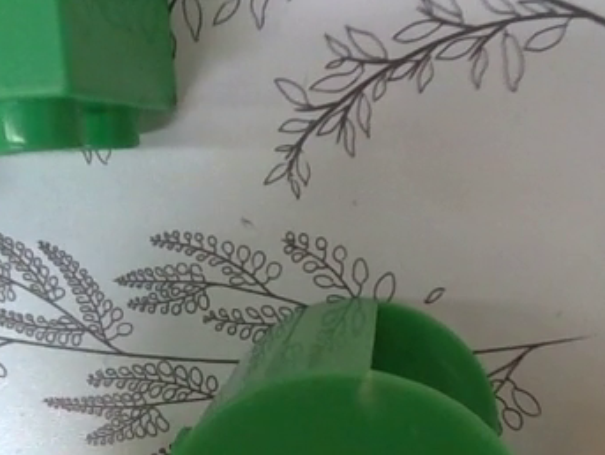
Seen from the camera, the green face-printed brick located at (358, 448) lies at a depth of 6.5cm.
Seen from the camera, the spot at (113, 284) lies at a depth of 9.8cm.
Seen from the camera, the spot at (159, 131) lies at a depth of 9.5cm.
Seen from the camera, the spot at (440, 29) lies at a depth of 8.8cm.
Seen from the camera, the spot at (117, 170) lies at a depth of 9.6cm.
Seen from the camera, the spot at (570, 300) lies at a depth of 9.0cm.
